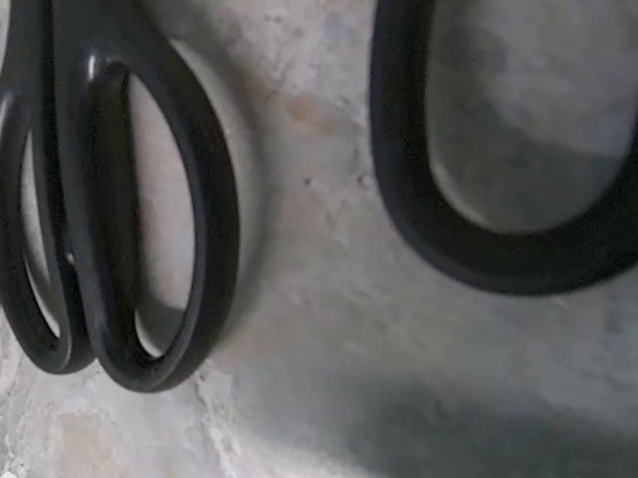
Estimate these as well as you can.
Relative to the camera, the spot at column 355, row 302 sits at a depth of 10 cm.
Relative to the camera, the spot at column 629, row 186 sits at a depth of 7 cm.
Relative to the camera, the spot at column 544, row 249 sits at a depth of 8 cm.
